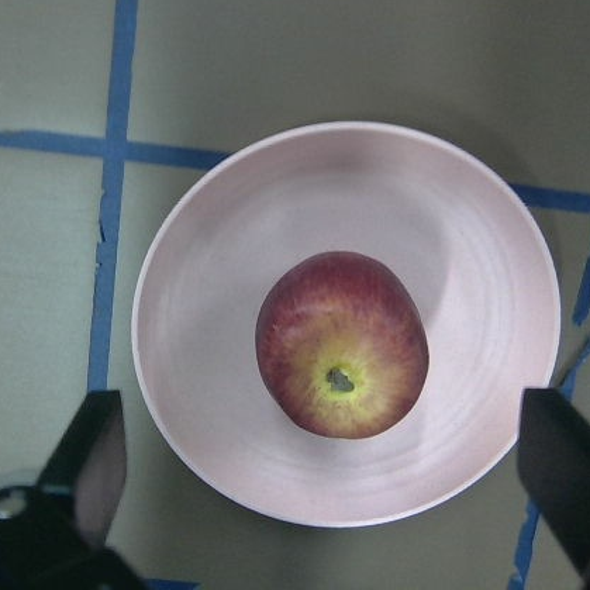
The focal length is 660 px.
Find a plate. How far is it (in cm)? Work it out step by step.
Location: (383, 192)
Opposite edges: (133, 323), (559, 323)
Size in pixels = 559 - 133 = 426 px
Actual size ~ 19.4 cm
Depth = focal length * actual size / size in pixels = 660 * 19.4 / 426 = 30.1 cm
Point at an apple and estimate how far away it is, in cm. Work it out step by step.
Location: (340, 337)
Opposite edges: (300, 264), (383, 430)
Size in pixels = sqrt((383 - 300)**2 + (430 - 264)**2) = 186 px
Actual size ~ 7.6 cm
Depth = focal length * actual size / size in pixels = 660 * 7.6 / 186 = 27.0 cm
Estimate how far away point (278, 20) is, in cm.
29.5
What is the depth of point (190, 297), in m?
0.315
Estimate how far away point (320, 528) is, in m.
0.357
